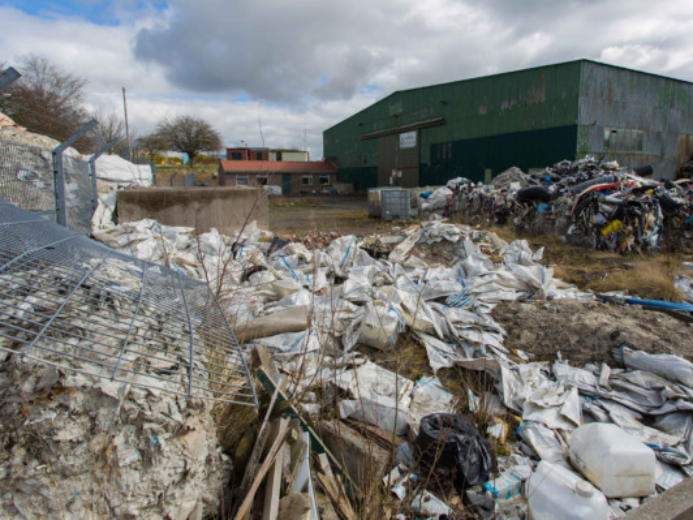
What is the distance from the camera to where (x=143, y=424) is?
1.55 m

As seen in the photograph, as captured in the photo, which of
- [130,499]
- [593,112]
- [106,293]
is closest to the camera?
[130,499]

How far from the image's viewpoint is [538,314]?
13.7ft

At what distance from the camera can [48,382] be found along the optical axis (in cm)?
147

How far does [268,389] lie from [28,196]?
15.6ft

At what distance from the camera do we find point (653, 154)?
18699 millimetres

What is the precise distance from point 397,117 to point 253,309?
974 inches

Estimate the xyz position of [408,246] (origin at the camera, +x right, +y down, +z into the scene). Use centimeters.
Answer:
(104, -22, 715)

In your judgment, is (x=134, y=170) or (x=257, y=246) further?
(x=134, y=170)

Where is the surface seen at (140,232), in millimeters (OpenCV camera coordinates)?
(-3122, -417, 6895)

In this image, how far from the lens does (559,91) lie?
1736cm

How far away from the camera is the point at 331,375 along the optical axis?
286 cm

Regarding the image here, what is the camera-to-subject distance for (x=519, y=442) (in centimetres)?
257

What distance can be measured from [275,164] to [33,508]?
35.2 meters

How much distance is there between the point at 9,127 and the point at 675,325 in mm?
13473

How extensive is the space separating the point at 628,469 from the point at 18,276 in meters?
2.84

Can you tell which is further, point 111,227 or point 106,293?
point 111,227

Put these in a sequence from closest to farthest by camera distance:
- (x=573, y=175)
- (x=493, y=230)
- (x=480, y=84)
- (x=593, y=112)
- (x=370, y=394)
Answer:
(x=370, y=394)
(x=493, y=230)
(x=573, y=175)
(x=593, y=112)
(x=480, y=84)

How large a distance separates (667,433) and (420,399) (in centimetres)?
155

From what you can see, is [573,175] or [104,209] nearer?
[104,209]

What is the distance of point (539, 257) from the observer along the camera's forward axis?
6774mm

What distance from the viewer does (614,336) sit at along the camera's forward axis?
3531 millimetres

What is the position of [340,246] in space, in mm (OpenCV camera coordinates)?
(-75, -199, 6661)
